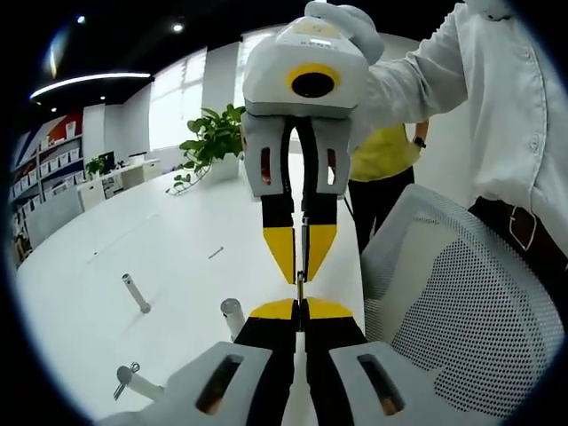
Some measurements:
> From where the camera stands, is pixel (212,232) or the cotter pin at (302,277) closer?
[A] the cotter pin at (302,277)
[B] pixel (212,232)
A
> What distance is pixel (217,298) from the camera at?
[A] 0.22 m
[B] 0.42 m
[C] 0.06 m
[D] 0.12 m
A
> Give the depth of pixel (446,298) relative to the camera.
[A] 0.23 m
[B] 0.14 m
B
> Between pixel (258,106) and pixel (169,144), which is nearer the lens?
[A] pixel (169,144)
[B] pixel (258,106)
B
